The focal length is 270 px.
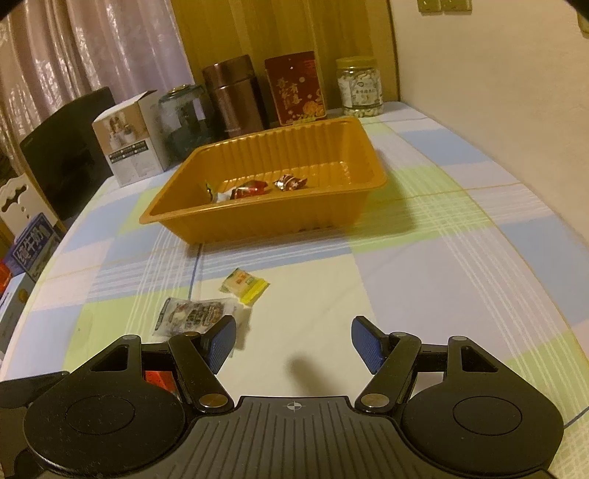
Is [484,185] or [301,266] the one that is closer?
[301,266]

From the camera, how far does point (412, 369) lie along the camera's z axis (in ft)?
0.238

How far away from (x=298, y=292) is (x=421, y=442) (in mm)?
205

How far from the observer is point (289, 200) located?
0.832ft

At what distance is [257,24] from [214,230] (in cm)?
51.6

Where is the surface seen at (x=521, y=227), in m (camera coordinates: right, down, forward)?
(0.262, -0.032, 0.236)

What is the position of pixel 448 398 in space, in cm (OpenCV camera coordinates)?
(3.8, 3.5, 5.3)

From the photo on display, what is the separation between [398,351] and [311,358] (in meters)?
0.126

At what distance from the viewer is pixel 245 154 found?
1.351 feet

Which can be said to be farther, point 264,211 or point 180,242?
point 180,242

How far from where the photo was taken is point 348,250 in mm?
270

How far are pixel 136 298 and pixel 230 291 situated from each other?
127 mm

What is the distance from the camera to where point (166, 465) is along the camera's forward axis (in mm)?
35

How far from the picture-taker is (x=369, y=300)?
0.223m

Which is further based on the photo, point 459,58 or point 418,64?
point 418,64

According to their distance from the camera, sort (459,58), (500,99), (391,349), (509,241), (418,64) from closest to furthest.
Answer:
1. (391,349)
2. (509,241)
3. (500,99)
4. (459,58)
5. (418,64)

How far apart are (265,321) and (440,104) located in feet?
1.761

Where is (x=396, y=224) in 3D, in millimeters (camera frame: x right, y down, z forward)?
(110, -33, 282)

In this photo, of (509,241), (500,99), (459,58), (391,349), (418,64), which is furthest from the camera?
(418,64)

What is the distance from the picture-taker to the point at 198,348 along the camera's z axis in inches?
3.63

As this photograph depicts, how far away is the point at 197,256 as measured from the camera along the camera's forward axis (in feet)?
1.032

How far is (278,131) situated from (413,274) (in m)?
0.288

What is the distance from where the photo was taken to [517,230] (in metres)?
0.234
